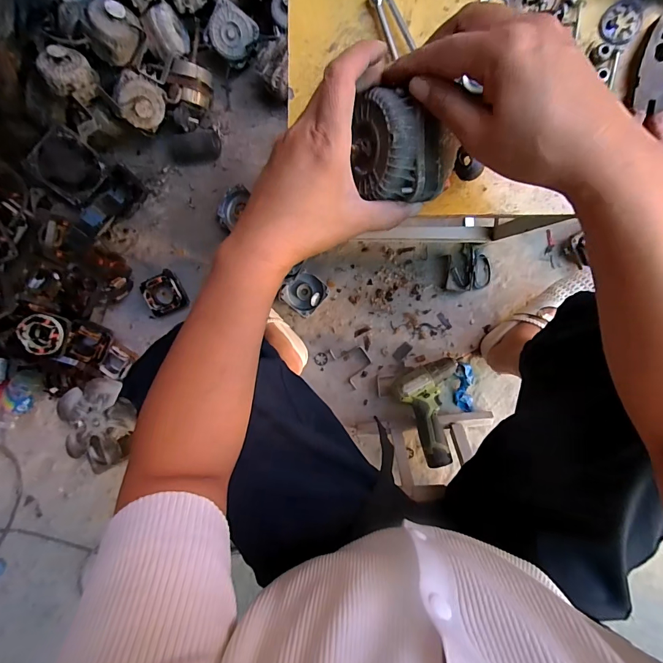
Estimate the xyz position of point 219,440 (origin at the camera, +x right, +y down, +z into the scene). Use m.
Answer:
(-0.088, 0.086, 0.291)

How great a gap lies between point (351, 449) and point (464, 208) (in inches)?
12.58

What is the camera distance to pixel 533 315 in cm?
67.7

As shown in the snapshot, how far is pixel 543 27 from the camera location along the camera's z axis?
0.20 meters

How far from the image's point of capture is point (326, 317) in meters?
0.82

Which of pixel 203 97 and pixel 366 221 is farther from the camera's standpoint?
pixel 203 97

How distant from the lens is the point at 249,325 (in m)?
0.27

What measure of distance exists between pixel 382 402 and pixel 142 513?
60.7 centimetres

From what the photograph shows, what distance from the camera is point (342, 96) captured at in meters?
0.23

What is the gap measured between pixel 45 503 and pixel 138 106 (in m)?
0.93

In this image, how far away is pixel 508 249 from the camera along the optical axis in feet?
2.52

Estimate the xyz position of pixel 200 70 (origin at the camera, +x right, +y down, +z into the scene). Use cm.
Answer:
(-24.4, -48.4, 68.8)

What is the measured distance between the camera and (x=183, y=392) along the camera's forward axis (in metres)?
0.28

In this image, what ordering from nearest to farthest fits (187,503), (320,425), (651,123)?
1. (187,503)
2. (651,123)
3. (320,425)

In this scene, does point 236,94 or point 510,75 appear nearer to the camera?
point 510,75

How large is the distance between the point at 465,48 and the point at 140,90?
66.9 centimetres

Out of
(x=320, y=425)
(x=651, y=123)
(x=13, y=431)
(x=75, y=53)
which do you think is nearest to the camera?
(x=651, y=123)

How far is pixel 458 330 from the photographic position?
78.7 centimetres

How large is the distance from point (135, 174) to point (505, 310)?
0.84 m

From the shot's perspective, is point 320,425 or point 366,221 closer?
point 366,221

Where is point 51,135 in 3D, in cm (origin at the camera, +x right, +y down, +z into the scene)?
(-52.2, -36.6, 69.1)

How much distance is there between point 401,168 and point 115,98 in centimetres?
67.0

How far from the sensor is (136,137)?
2.469 feet
